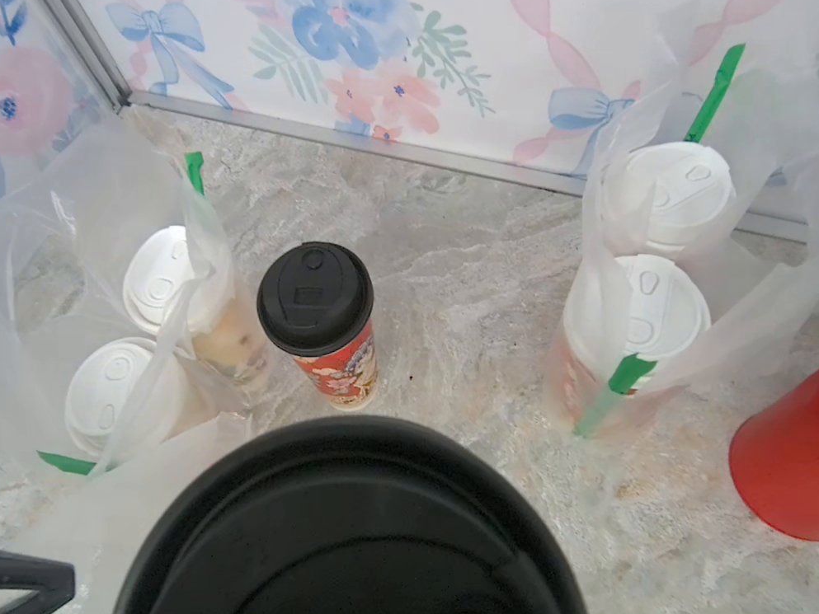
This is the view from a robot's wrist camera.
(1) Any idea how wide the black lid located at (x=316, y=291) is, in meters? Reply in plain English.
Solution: The black lid located at (x=316, y=291) has a width of 0.086 m.
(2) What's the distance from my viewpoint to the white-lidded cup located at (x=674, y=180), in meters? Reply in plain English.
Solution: The camera is separated from the white-lidded cup located at (x=674, y=180) by 0.399 m.
